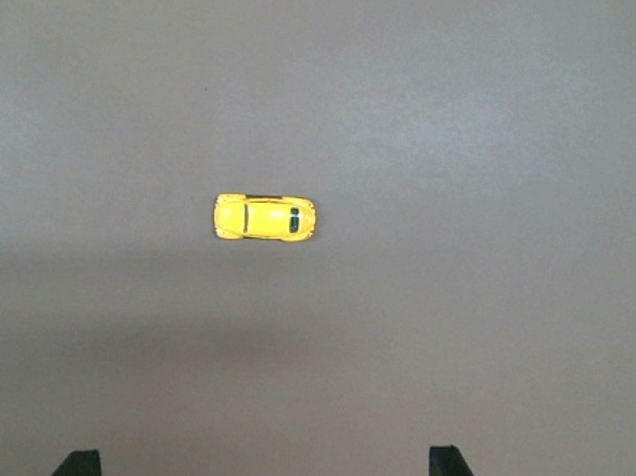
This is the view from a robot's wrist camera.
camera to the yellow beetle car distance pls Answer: 56.3 cm
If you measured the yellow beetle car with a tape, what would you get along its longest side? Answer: 10.5 cm
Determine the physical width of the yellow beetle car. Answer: 4.4 cm
